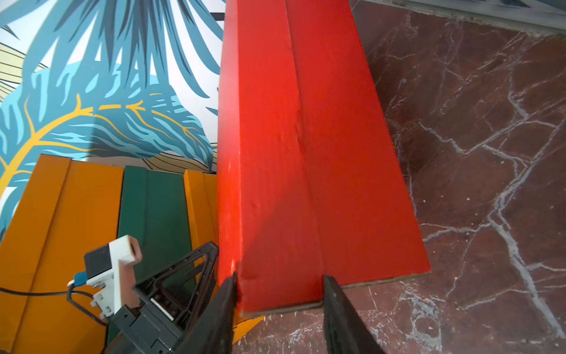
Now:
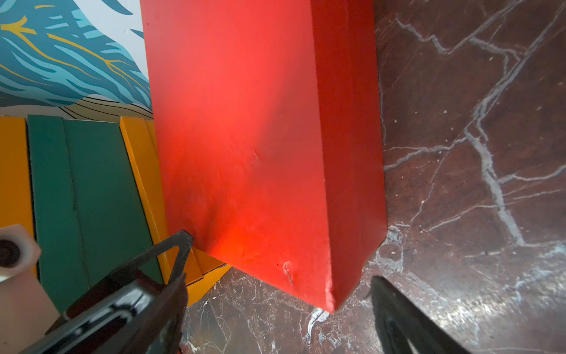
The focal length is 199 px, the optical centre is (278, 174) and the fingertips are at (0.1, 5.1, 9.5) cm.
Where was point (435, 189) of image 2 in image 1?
[467, 268]
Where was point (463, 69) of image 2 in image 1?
[479, 167]
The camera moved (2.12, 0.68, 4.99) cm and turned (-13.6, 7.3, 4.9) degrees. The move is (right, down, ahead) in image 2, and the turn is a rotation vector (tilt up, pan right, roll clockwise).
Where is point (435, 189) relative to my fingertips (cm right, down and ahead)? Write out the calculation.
Same point in image 1: (467, 268)
Lens distortion: small
Corrected for the turn = (467, 268) rotated by (13.6, -7.3, -4.9) degrees = (418, 197)
Parallax in x = 418 − 435 = -17 px
Pixels from centre = 418 − 278 = 140 px
Depth = (focal length × move right − pixels from centre × move ahead) ÷ parallax = (199 × 2.12 − 140 × 4.99) ÷ (-17) = (421.88 − 698.6) ÷ (-17) = -276.72 ÷ (-17) = 16.3 cm
Right of the camera = (x − centre x) × depth ÷ focal length = (435 − 278) × 16.3 ÷ 199 = 12.9 cm
Down from the camera = (y − centre y) × depth ÷ focal length = (189 − 174) × 16.3 ÷ 199 = 1.2 cm
From the fingertips = (right, down, depth) − fingertips = (12.9, 1.2, 16.3) − (0.1, 5.1, 9.5) = (12.8, -3.9, 6.8) cm
Between the fingers? no
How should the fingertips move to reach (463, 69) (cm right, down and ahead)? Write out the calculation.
Same point in image 1: (479, 167)
Lens distortion: small, but non-square pixels can throw off triangulation
Estimated depth ≈ 15.0 cm
Right of the camera ≈ 14.0 cm
Down from the camera ≈ -7.4 cm
From the fingertips = (right, down, depth) − fingertips = (14.0, -7.4, 15.0) − (0.1, 5.1, 9.5) = (13.9, -12.5, 5.5) cm
Between the fingers? no
